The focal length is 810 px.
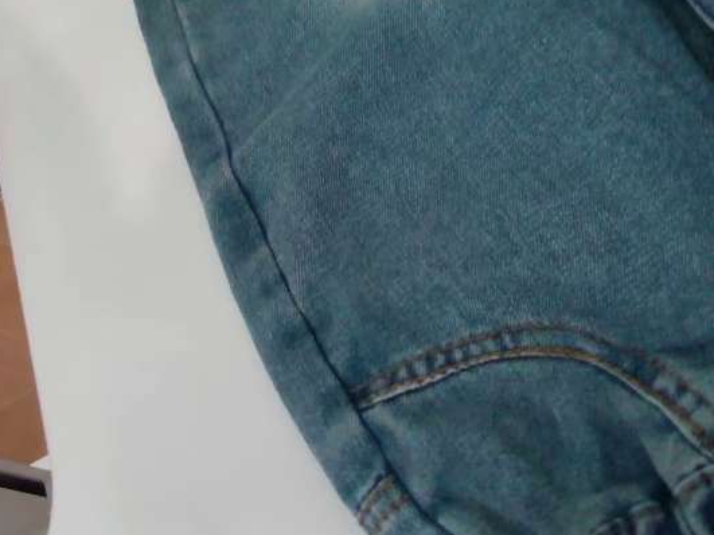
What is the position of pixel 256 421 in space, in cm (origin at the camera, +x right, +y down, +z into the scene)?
(-3.3, 5.0, 26.6)

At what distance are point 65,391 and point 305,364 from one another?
3.79 inches

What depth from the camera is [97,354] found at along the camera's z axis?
11.77 inches

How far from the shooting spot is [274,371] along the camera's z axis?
0.877 feet

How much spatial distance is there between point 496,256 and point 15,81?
0.246 metres

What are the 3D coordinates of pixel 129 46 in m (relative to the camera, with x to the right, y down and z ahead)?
(-0.098, -0.095, 0.356)

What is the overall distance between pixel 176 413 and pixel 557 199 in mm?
144

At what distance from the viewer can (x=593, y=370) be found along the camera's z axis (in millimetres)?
229

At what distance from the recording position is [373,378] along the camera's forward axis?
25.3cm

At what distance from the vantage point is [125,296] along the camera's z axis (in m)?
0.304

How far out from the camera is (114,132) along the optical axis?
33.9cm

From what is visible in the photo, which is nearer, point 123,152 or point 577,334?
point 577,334

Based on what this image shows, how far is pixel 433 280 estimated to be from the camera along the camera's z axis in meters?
0.256

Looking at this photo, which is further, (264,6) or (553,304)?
(264,6)

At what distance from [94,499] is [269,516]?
0.066m

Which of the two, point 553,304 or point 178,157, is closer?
point 553,304

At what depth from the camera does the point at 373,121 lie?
0.287m

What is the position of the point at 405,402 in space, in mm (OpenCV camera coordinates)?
(15, 41, 245)

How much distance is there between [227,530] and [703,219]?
17.0 cm

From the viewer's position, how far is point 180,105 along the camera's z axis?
0.329 m
